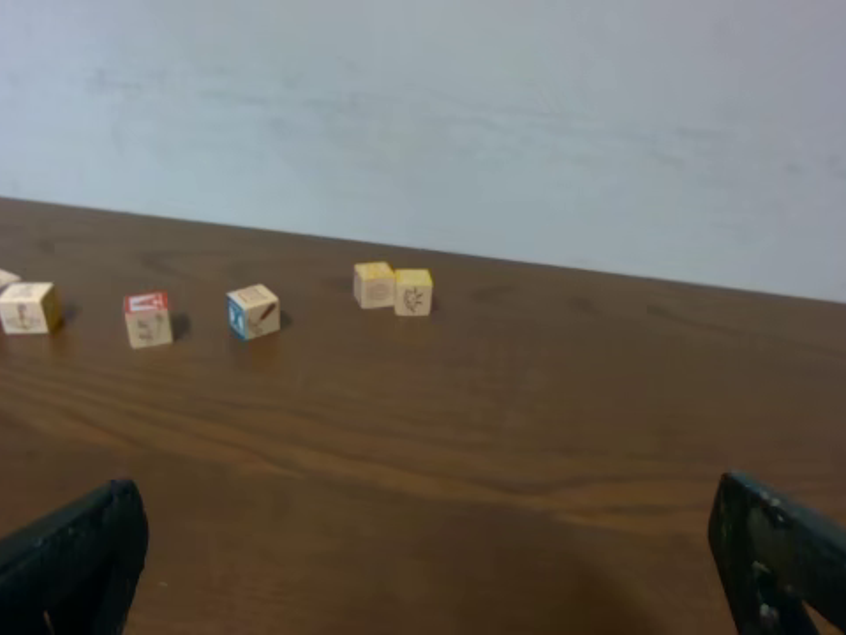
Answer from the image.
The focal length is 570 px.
How far is the animal block at (254, 302) laterally from where the fingertips are? -> For the fingers to line up with the animal block at (254, 302), the hand should shift 124 millimetres to the left.
How far is the bee block at (145, 307) laterally from where the fingertips are? -> For the fingers to line up with the bee block at (145, 307), the hand should shift 198 millimetres to the left.
Is the gripper going to be short of the bee block at (145, 307) even after moving 500 millimetres in the direction it points? Return a boolean. -> false
Give the along-axis distance from the fingertip plane to the animal block at (254, 302). -> The axial distance from the jaws to the animal block at (254, 302) is 323 millimetres.
